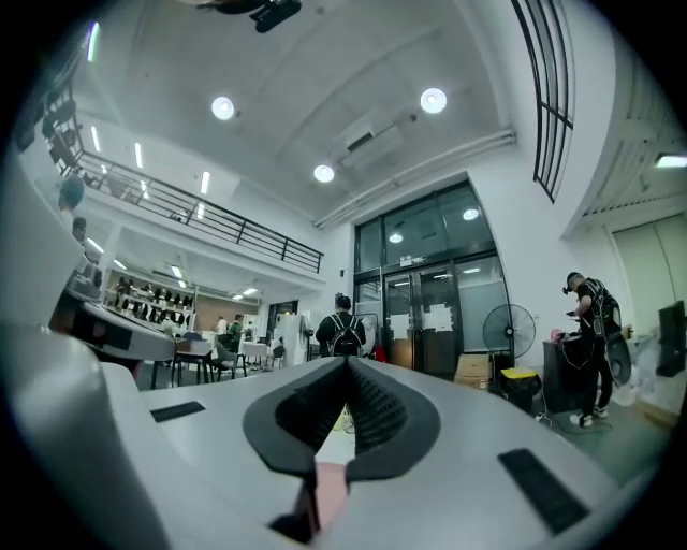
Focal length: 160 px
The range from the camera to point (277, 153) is 419.7 cm.
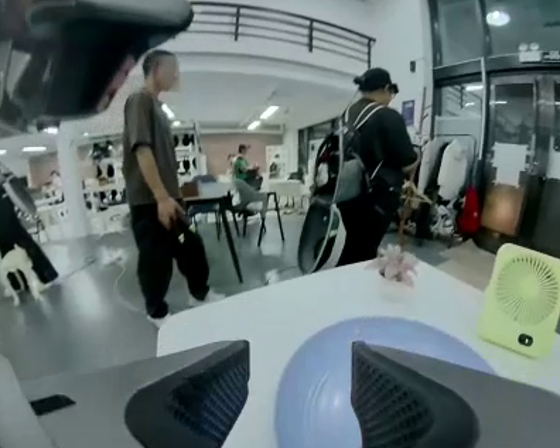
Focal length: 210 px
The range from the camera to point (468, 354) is 20.5 cm.
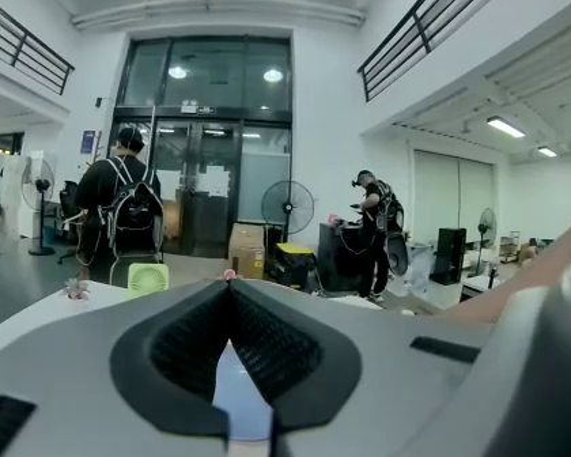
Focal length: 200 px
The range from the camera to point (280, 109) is 363.2 cm.
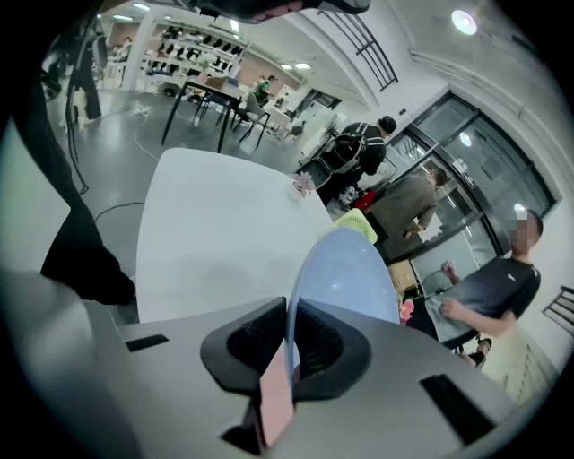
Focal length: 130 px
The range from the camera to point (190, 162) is 27.3 cm.
